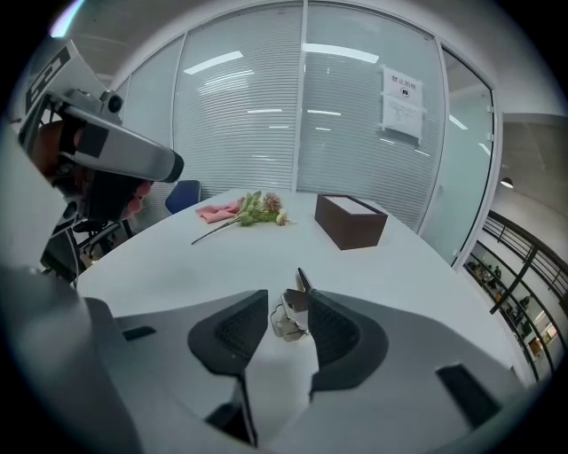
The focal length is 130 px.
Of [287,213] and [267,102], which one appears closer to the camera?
[287,213]

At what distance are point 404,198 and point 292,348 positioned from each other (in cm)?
117.1

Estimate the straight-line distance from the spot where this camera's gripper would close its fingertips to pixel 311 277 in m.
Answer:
0.157

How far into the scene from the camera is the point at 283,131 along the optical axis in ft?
2.507

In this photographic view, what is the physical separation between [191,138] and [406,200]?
5.803 ft

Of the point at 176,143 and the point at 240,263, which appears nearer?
the point at 240,263

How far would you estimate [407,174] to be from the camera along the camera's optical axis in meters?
0.735

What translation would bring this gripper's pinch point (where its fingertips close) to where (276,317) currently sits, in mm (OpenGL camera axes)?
(-6, -68, -51)

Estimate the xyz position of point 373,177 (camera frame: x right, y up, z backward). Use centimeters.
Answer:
(59.6, 33.2, -80.0)

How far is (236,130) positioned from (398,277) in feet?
3.695

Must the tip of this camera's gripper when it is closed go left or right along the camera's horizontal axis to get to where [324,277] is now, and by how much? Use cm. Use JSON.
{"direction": "right", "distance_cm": 8.1}

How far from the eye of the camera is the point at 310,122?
0.720 meters

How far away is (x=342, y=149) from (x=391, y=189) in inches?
18.24

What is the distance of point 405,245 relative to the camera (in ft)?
1.159

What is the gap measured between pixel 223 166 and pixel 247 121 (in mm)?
369

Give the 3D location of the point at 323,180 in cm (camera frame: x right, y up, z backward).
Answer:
(25.3, 31.0, -86.8)

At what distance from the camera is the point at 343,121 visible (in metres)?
0.682

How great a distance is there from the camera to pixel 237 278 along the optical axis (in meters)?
0.233

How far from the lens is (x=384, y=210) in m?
0.689

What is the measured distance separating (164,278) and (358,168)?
41.34 inches

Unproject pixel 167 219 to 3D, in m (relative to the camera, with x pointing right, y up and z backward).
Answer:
(-0.471, 0.027, -0.432)

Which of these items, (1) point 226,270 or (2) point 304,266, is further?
(2) point 304,266

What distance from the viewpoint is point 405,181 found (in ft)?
2.497

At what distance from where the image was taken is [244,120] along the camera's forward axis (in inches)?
29.70

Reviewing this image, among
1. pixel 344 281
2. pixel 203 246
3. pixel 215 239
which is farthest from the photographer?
pixel 215 239

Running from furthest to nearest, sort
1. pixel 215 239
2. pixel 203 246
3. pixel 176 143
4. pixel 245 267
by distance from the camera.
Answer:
1. pixel 176 143
2. pixel 215 239
3. pixel 203 246
4. pixel 245 267

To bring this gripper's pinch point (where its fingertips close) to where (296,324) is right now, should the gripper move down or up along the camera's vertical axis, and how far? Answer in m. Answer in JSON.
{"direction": "down", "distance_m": 0.067}
